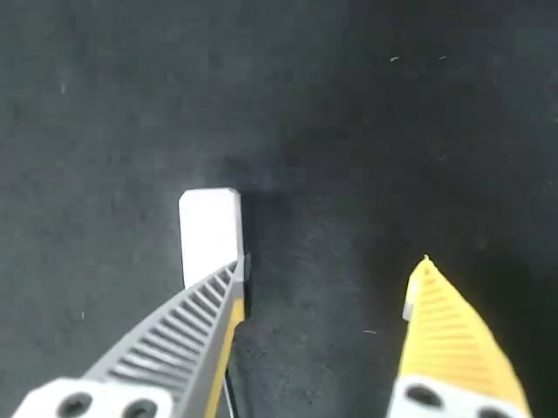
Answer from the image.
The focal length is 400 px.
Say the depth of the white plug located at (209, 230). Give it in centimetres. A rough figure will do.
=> about 16 cm
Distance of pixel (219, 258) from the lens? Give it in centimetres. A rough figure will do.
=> about 16 cm
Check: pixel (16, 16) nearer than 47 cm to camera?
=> yep
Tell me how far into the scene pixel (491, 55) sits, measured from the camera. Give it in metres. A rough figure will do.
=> about 0.16 m
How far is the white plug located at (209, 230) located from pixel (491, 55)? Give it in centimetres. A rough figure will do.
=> about 13 cm
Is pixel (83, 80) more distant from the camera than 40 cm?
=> nope
